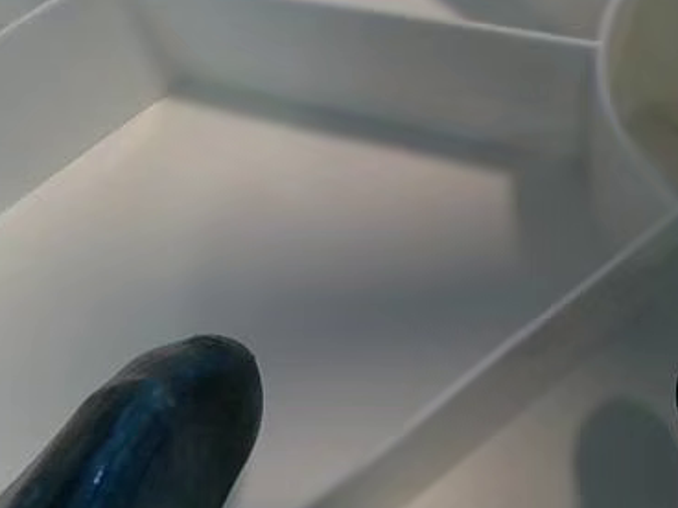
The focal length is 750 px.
Q1. depth check: the ribbed underside at pixel [369, 216] beyond the spot at pixel [638, 240]?
A1. yes

Q2. How far away does the spot at pixel [198, 173] sit from the point where this was shot? [cm] Digits only.
A2. 16.7

Q3. Is it the case that the spot at pixel [334, 199] lies farther from the camera than the spot at pixel [507, 477]?
A3. yes

Q4. Distance of the spot at pixel [198, 173] relative to the spot at pixel [535, 148]? [cm] Digits only.
A4. 7.2

Q5. Measure the straight-line distance from the ribbed underside at pixel [369, 216] to the spot at pixel [393, 181]. [cm] Digits only.
A5. 1.0

Q6. depth from camera for the spot at pixel [535, 148]
[cm] Digits only.
A6. 14.7

Q7. how far away is the spot at pixel [334, 199] from the spot at pixel [201, 201]
[cm] Digits only.
A7. 2.9

